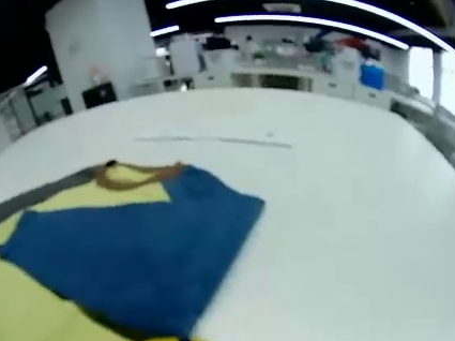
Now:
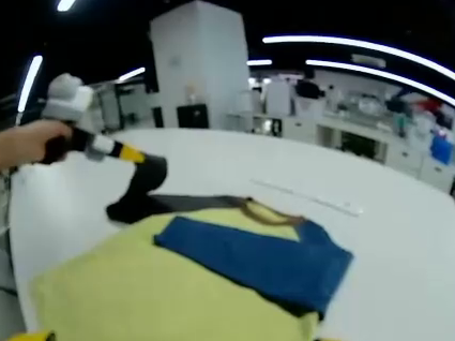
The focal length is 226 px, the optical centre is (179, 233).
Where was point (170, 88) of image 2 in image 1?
[73, 76]
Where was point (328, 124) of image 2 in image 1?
[243, 71]
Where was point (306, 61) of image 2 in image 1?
[215, 20]
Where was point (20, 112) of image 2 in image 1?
out of view
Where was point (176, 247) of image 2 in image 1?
[15, 261]
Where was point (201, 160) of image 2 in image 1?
[85, 136]
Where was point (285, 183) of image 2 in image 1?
[177, 131]
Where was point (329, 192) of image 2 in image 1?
[239, 126]
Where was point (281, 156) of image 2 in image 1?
[179, 105]
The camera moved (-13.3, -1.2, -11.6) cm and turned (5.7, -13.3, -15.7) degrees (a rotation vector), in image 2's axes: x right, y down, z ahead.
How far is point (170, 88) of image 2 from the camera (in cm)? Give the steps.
Same point in image 1: (73, 76)
Lens distortion: too large to triangulate
Estimated depth ~ 273.0 cm
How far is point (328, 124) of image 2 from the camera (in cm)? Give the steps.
Same point in image 1: (243, 71)
Lens distortion: too large to triangulate
Estimated depth ~ 175.6 cm
